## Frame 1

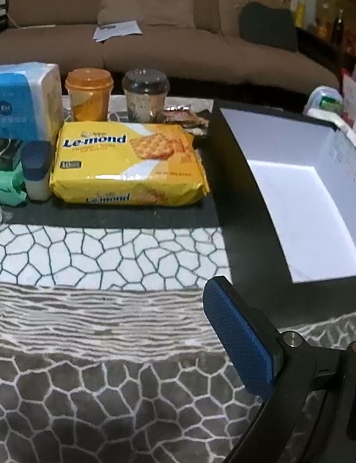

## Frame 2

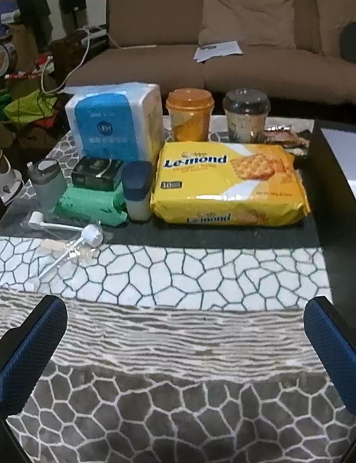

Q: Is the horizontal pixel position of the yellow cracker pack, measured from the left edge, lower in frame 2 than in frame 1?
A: no
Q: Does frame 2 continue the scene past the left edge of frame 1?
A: yes
